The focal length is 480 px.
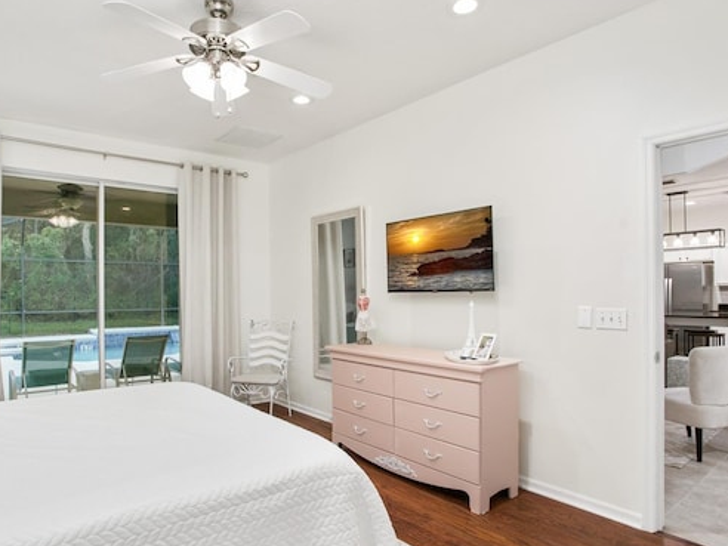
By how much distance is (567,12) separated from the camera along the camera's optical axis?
265cm

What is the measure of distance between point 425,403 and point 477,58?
222 centimetres

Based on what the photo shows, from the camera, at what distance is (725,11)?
93.5 inches

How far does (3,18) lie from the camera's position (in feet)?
8.10

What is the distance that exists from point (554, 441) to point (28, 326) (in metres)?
4.28

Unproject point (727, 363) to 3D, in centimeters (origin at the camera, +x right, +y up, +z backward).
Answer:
(249, -62, -342)

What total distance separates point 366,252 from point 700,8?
2659 millimetres

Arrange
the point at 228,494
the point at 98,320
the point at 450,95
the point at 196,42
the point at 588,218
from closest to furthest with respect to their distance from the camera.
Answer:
the point at 228,494 → the point at 196,42 → the point at 588,218 → the point at 450,95 → the point at 98,320

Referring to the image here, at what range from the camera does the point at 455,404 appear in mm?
2844

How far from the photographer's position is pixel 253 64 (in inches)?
97.0

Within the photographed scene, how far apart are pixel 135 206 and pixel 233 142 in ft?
3.89

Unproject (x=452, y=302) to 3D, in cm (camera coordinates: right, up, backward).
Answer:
(64, -22, -355)

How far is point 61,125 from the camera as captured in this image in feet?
13.4

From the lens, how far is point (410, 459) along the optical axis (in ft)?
10.2

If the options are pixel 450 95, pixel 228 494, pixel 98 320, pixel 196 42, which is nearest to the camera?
pixel 228 494

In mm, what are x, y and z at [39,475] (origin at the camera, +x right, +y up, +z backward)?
(-1095, -683, -1524)

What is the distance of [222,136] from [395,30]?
7.65 feet

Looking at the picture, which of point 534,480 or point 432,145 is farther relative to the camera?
point 432,145

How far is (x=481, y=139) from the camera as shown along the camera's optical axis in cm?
336

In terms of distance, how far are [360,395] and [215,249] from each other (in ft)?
7.80

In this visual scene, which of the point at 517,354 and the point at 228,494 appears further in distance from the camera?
the point at 517,354

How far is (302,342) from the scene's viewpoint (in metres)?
5.01

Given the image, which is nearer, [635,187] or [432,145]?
[635,187]
